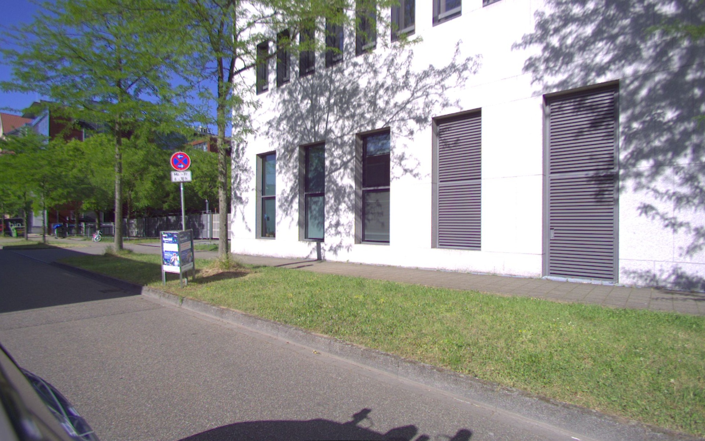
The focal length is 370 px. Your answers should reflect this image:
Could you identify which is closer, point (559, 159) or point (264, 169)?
point (559, 159)

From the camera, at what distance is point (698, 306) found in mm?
5666

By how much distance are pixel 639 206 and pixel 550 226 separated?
179 cm

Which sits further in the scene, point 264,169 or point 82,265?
point 264,169

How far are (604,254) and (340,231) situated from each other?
25.7 ft

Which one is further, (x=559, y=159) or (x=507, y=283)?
(x=559, y=159)

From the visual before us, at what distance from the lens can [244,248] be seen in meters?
17.3

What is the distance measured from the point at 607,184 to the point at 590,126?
1.35m

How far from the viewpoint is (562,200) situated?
29.0ft

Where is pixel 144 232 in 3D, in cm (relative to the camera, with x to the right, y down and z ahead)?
(-2289, 146, 4149)

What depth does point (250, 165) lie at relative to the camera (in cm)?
1700

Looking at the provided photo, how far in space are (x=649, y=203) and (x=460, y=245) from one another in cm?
433

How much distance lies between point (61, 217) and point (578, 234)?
6138 cm

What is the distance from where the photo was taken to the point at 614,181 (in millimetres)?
8093

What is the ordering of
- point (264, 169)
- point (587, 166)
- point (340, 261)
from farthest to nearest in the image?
point (264, 169) → point (340, 261) → point (587, 166)

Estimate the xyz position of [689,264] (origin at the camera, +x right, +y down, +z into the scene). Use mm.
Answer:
(6652, 843, 7126)

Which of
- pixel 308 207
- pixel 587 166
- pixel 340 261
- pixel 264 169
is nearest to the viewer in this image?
pixel 587 166

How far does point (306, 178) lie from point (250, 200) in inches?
132

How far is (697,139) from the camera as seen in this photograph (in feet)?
23.1

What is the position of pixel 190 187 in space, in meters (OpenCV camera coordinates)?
(-14.06, -2.76, 32.95)

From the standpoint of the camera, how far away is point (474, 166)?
33.6 ft

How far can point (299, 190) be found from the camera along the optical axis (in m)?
14.9

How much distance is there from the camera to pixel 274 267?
40.0 ft
